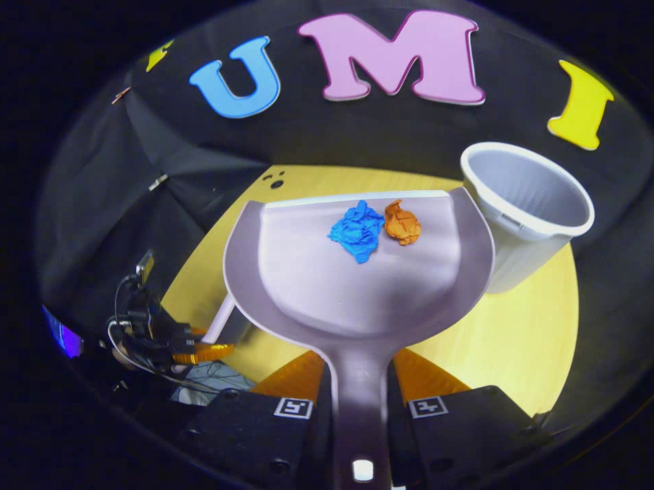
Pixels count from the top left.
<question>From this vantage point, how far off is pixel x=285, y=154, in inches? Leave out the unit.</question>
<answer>25.6</answer>
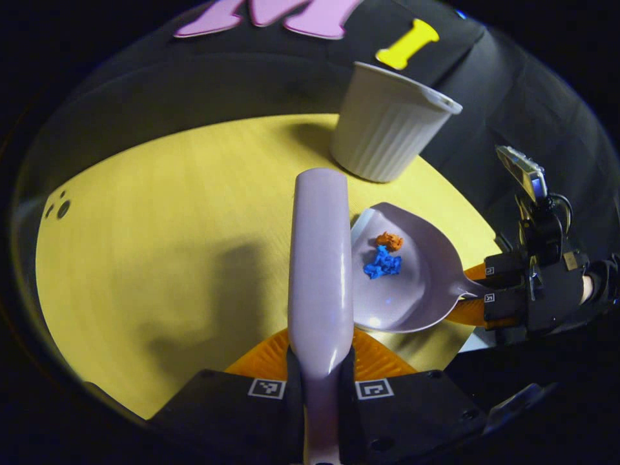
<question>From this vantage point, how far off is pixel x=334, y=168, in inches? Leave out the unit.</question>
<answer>14.0</answer>
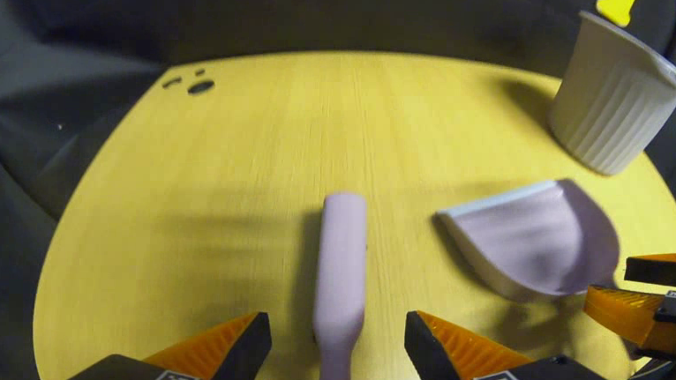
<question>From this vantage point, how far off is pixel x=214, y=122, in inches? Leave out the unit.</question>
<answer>13.2</answer>
